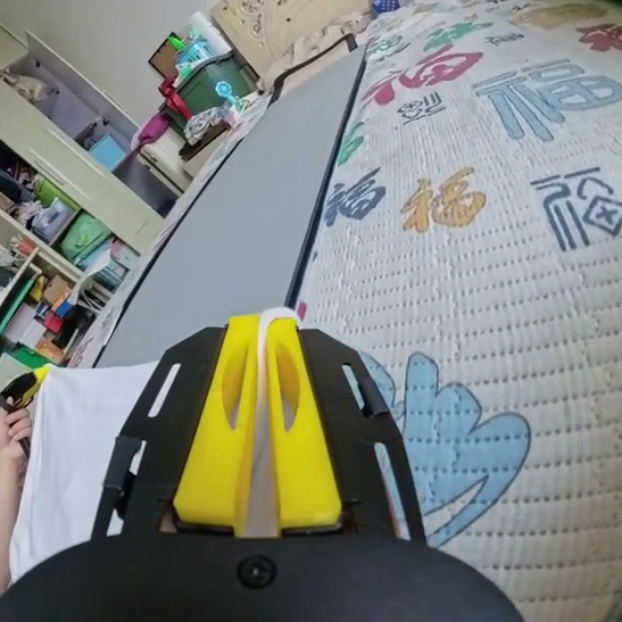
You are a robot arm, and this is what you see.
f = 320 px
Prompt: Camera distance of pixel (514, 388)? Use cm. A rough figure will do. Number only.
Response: 19

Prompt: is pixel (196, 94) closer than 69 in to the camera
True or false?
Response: false

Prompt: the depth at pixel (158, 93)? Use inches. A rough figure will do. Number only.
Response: 110

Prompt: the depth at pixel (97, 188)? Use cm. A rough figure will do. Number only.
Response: 297

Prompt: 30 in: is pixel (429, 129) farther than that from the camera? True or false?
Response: false

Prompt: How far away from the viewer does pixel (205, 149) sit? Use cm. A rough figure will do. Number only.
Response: 238

